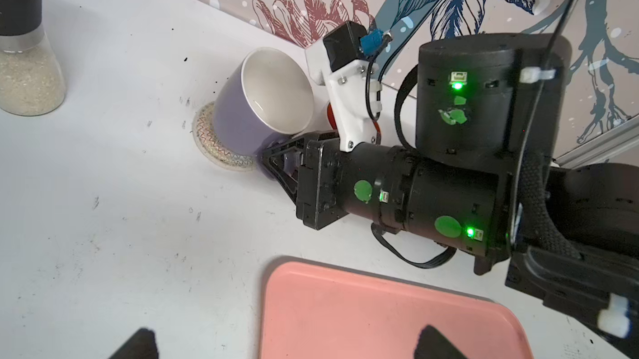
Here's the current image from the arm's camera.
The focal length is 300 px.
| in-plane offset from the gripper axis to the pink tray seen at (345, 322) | 0.068 metres right / 0.207 metres down |
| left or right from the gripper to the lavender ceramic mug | Left |
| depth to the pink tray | 0.336 metres |
